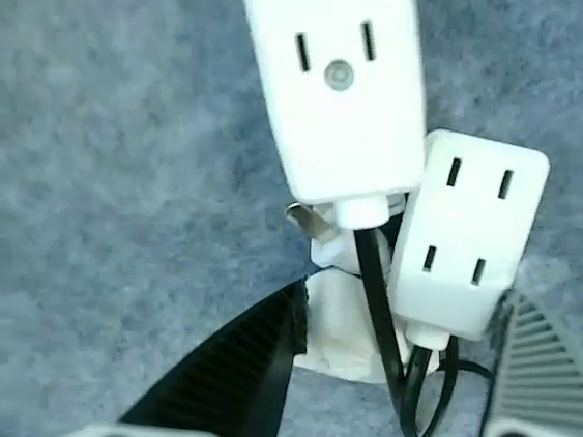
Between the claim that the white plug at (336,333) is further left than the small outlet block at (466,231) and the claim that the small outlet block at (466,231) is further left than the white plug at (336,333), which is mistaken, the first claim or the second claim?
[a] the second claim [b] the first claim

a

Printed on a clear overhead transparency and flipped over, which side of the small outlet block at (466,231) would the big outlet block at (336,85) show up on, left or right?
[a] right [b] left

a

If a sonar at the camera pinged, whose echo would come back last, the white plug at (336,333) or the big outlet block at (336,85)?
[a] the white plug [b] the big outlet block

a

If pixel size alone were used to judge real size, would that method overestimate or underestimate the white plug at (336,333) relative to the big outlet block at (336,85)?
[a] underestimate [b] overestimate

a

